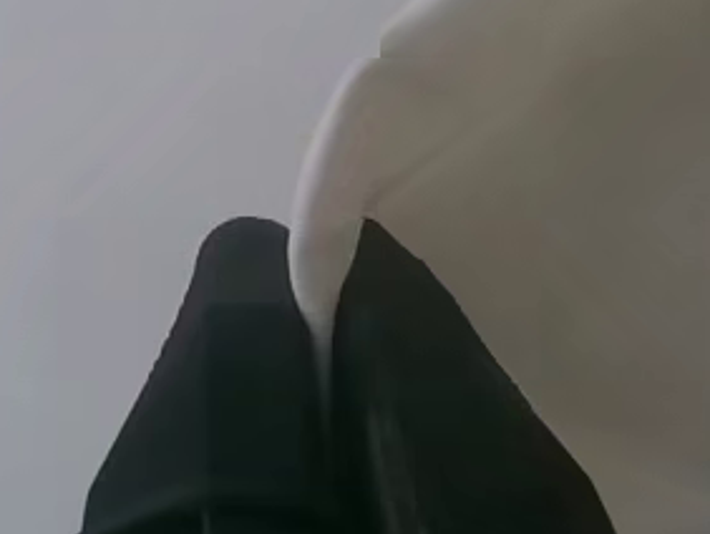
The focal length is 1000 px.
1. Estimate how far from the lens the spot at (280, 303) is. I need it in inches. A rough figure will do. Answer in JSON.
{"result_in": 3}
2. For this image, determine the depth of the spot at (195, 502). I need it in inches. A rough figure will do. Answer in JSON.
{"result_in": 2}
3. Give me the range from the camera to the spot at (356, 369). I need it in inches. A rough figure will do. Answer in JSON.
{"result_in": 3}
